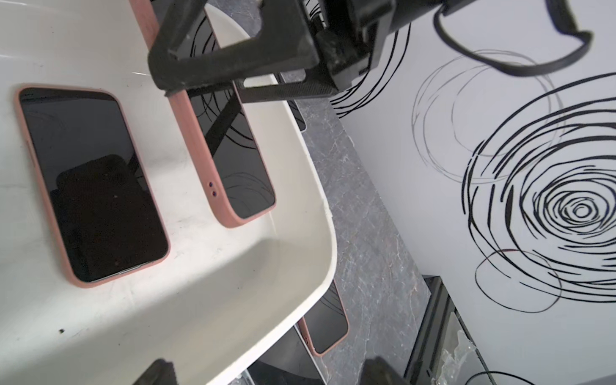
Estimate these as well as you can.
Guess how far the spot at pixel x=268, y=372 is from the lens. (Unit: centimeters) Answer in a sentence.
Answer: The estimated depth of the spot at pixel x=268, y=372 from the camera is 25.5 cm.
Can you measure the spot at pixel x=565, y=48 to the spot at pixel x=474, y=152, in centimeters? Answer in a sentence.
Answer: The direct distance between the spot at pixel x=565, y=48 and the spot at pixel x=474, y=152 works out to 15.9 cm.
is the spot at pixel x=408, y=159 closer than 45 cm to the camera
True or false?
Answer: False
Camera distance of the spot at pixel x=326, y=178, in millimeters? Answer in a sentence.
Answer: In this image, the depth of the spot at pixel x=326, y=178 is roughly 458 mm.
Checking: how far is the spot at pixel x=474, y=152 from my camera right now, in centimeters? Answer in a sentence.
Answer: The depth of the spot at pixel x=474, y=152 is 53.4 cm.
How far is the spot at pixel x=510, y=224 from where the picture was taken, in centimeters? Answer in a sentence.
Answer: Along the camera's viewing axis, the spot at pixel x=510, y=224 is 54.1 cm out.
